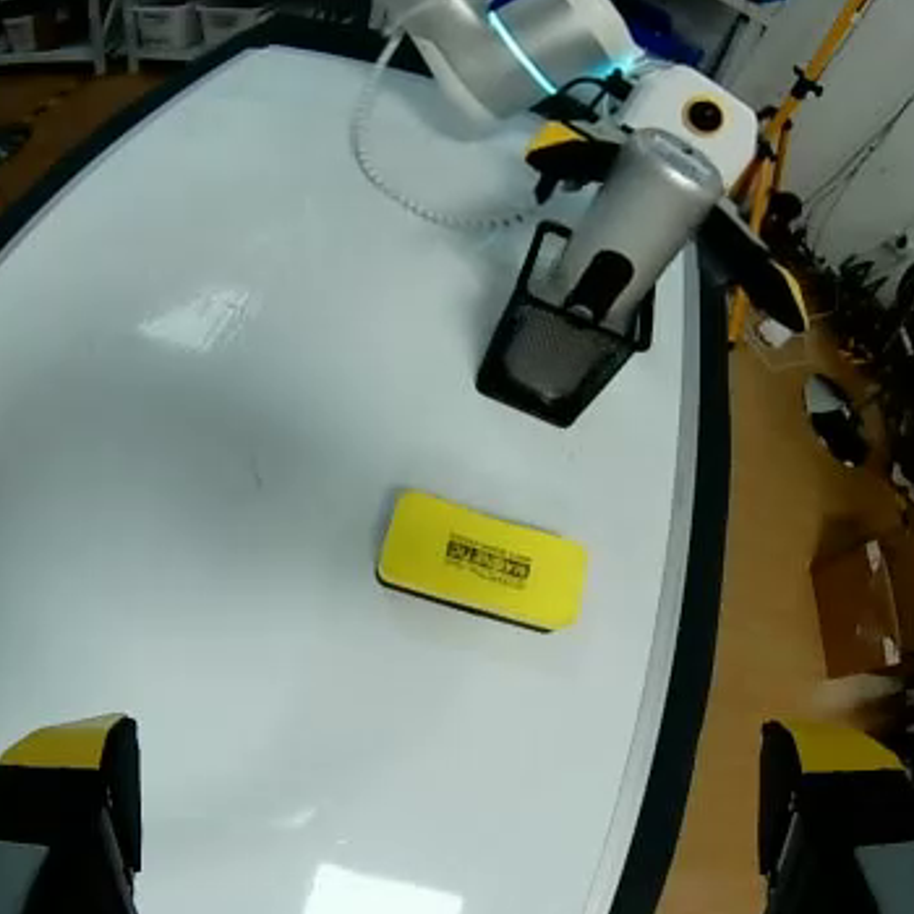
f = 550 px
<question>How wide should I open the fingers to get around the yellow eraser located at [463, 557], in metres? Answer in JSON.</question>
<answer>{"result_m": 0.049}</answer>
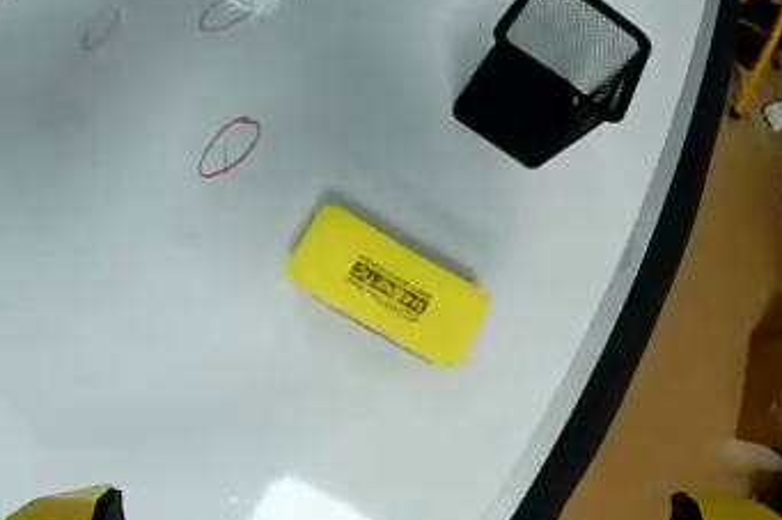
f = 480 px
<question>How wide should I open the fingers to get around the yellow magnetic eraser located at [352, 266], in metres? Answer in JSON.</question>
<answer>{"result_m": 0.049}</answer>
